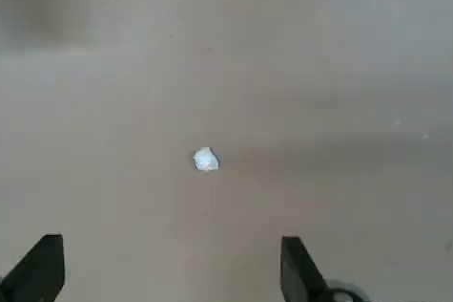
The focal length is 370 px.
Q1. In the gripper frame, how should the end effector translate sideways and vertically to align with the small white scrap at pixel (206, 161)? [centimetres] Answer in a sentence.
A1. The alignment correction needed for the small white scrap at pixel (206, 161) in the tool frame is 1.9 cm to the right and 5.3 cm down.

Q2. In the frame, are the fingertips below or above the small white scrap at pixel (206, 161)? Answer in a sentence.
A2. The fingertips appear below the small white scrap at pixel (206, 161) in the frame.

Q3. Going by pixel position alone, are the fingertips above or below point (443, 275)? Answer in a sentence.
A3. The fingertips appear above point (443, 275) in the picture.

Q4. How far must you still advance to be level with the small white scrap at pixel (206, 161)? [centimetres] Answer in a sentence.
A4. The forward distance from the fingertips along the tool axis to the small white scrap at pixel (206, 161) is 37.0 cm.

